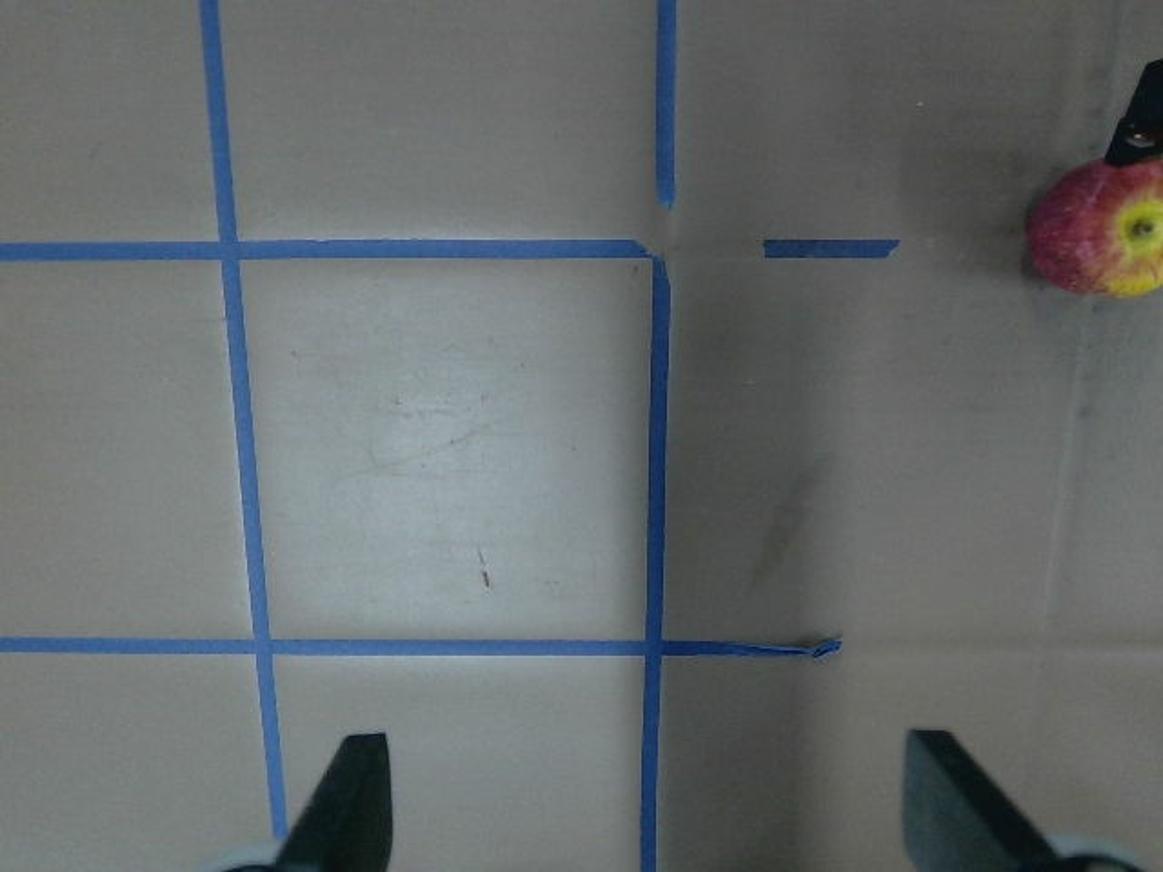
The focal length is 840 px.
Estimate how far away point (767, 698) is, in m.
0.521
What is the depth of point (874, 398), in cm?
48.0
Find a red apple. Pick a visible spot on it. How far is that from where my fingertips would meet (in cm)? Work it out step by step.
Where the fingertips would meet: at (651, 741), depth ~ 16.0 cm
Red apple: at (1096, 227), depth ~ 40.9 cm
Ahead = object depth - fingertip depth = 40.9 - 16.0 = 24.9 cm
Right of the fingertips ~ 23.6 cm
Down from the fingertips ~ -16.0 cm
Total distance = sqrt(ahead**2 + right**2 + down**2) = sqrt(24.9**2 + 23.6**2 + (-16.0)**2) = 37.9 cm
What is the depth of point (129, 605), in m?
0.509
